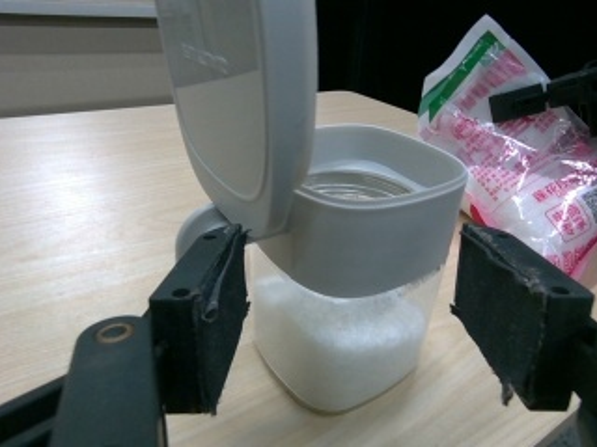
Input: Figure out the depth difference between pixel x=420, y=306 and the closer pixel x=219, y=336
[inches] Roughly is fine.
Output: 3 inches
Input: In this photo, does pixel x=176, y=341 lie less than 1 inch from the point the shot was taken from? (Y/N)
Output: N
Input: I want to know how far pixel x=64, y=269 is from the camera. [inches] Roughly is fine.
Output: 10 inches
